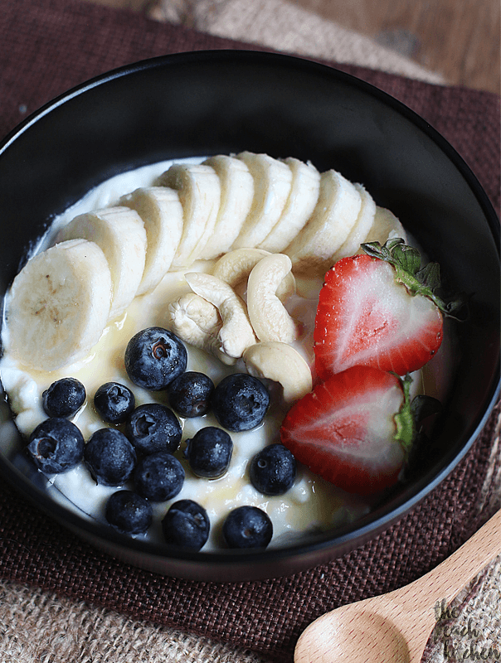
Side to side, the width of the banana slice at pixel (58, 306) is about 35 mm.
In reality, the blueberry at pixel (155, 358) is 16 mm wide.
The physical width of the strawberry half at pixel (378, 312) comes out to 34 mm.
The longest measurement of the strawberry stem at pixel (413, 271) is around 29 mm.
